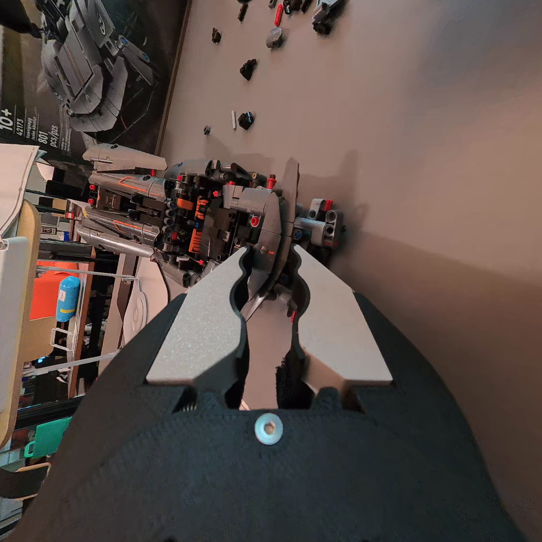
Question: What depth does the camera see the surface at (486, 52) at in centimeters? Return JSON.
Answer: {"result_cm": 10.4}

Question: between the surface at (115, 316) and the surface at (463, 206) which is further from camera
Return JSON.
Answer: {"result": "surface at (115, 316)"}

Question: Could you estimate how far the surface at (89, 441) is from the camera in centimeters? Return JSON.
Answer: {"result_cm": 5.1}

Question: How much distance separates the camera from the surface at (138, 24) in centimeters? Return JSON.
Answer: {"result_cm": 37.1}

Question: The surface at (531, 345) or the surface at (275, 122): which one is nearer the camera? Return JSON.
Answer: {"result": "surface at (531, 345)"}

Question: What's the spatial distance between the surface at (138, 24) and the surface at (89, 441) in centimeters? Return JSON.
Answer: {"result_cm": 57.2}

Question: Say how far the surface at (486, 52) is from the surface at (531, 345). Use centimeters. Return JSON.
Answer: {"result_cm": 12.9}

